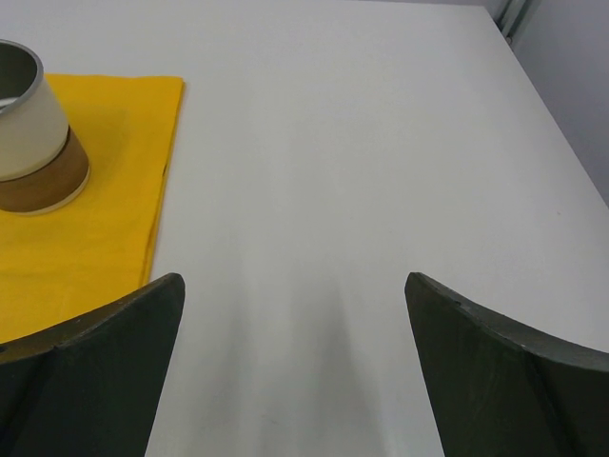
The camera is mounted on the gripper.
Relative to the camera, the spot at pixel 54,189 sits at a depth of 24.0cm.
The real-world distance between the spot at pixel 402,39 and the spot at pixel 54,189 is approximately 36.3cm.
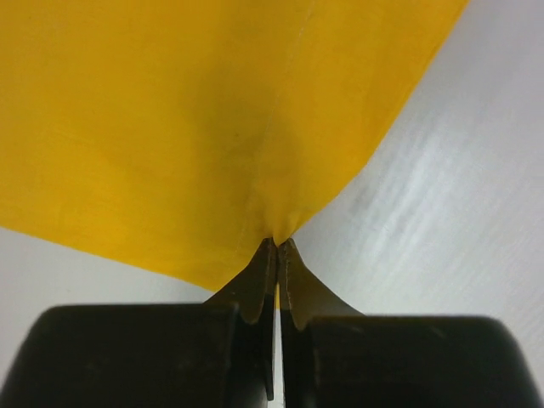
Relative to the camera, the spot at pixel 425,28 sits at a depth of 10.6cm.
The real-world distance between the spot at pixel 498,257 and the spot at pixel 458,78 is approximately 8.1cm.
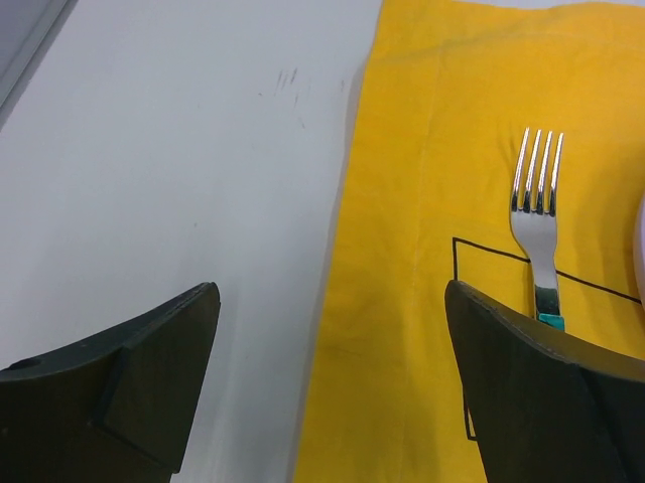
Relative to the camera, the spot at pixel 241,333 sits at a depth of 18.4cm.
The real-world distance between the spot at pixel 457,74 and the spot at pixel 487,401 is approximately 20.7cm.
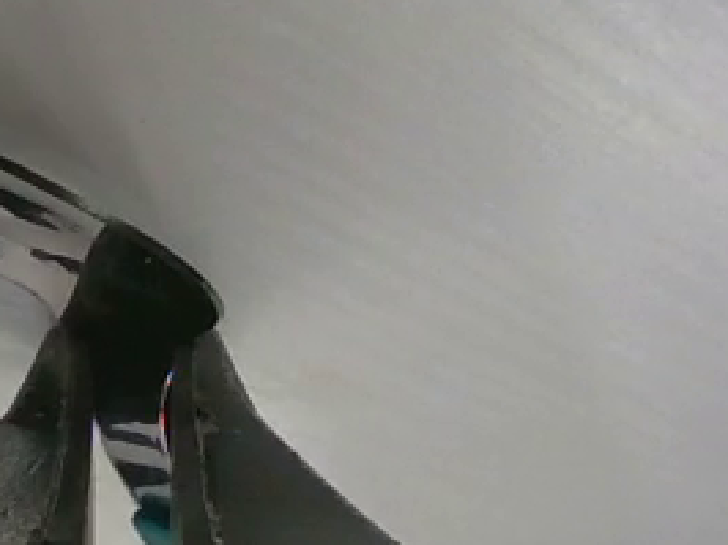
Relative to the camera, the spot at pixel 387,231 sits at a depth of 13.4cm.
The real-world distance between the spot at pixel 685,184 and the spot at pixel 403,390 is approximately 4.9cm.
